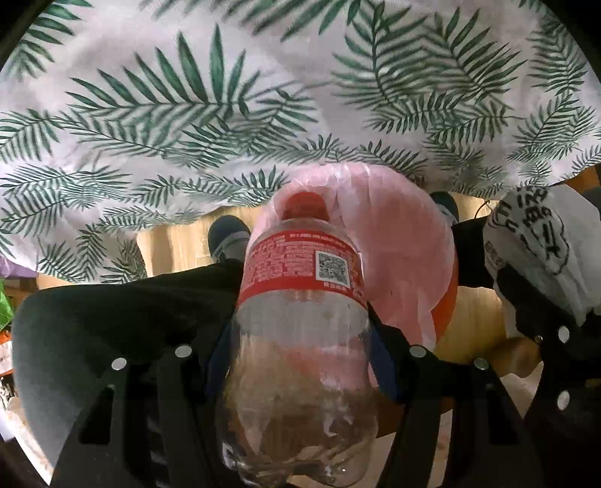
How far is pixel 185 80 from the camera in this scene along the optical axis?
0.089 meters

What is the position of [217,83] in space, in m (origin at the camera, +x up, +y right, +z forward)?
(0.094, -0.045, 0.101)

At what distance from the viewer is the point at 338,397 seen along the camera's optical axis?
6.4 cm

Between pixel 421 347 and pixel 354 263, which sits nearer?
pixel 421 347

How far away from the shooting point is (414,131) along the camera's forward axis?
0.644ft

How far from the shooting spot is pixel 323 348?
0.071 meters

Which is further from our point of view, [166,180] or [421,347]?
[166,180]

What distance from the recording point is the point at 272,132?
0.177 m

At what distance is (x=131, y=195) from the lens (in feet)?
0.739

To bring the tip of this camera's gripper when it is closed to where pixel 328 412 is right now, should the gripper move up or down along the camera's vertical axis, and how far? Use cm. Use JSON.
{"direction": "down", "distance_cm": 1.8}

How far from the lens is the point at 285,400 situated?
6.1 cm

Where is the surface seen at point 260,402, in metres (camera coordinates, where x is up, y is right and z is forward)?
(-0.048, -0.012, 0.060)

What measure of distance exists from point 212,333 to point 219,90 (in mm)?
129

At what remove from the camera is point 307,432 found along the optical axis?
5.6cm

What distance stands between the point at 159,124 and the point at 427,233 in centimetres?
33.6

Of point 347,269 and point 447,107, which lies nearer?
point 347,269

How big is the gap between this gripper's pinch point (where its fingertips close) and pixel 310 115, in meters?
0.145

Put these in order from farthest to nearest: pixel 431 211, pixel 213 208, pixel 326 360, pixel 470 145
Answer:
pixel 213 208
pixel 431 211
pixel 470 145
pixel 326 360

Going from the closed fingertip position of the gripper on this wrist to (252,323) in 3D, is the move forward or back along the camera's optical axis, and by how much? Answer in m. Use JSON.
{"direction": "back", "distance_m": 0.055}

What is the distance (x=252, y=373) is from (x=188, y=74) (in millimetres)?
140

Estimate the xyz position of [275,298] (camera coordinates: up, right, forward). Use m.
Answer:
(-0.016, -0.007, 0.076)

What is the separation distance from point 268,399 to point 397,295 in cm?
37.9

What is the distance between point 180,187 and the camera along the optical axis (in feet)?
0.883

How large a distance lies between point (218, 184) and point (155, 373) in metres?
0.257

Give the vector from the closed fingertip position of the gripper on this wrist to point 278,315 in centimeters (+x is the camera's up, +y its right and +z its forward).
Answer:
(1.3, -0.6, -5.7)

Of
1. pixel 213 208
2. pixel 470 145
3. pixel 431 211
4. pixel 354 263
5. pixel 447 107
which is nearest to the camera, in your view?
pixel 354 263
